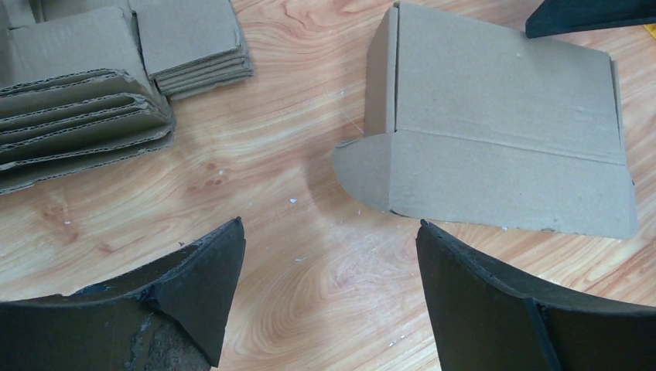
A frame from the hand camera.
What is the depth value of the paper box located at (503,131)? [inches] 8.3
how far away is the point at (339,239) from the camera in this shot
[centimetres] 23.2
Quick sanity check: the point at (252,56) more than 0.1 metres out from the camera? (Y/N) Y.
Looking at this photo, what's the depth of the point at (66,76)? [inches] 5.3
